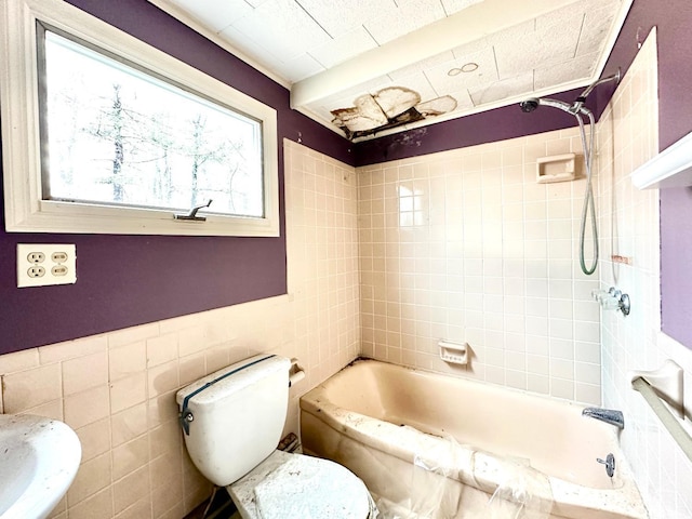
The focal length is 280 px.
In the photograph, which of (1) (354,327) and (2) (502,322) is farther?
(1) (354,327)

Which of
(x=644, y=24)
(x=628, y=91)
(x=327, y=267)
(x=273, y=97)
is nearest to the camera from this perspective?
(x=644, y=24)

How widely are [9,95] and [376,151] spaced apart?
191cm

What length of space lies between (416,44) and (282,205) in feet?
3.33

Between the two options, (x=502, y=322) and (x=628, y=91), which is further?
(x=502, y=322)

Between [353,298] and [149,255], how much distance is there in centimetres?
149

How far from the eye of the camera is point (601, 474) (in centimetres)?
136

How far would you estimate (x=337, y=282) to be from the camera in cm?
208

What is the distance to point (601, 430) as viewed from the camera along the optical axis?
55.2 inches

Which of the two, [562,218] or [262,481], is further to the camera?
[562,218]

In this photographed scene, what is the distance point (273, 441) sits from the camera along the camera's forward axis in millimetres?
1261

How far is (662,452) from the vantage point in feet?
2.75

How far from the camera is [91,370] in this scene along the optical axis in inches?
35.2

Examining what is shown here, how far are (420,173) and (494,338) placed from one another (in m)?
1.25

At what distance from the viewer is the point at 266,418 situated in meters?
1.22

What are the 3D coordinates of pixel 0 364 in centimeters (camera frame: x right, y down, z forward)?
(-92, 28, 74)

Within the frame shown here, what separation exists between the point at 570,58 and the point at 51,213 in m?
2.17

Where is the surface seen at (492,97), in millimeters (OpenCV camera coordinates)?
(888, -980, 1683)

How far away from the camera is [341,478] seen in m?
1.10

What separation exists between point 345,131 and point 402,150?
0.46m

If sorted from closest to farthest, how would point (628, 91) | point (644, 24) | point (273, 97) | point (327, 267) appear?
point (644, 24) → point (628, 91) → point (273, 97) → point (327, 267)

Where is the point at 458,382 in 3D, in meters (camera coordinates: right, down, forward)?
(0.78, 0.85, 1.92)

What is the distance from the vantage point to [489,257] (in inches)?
72.1
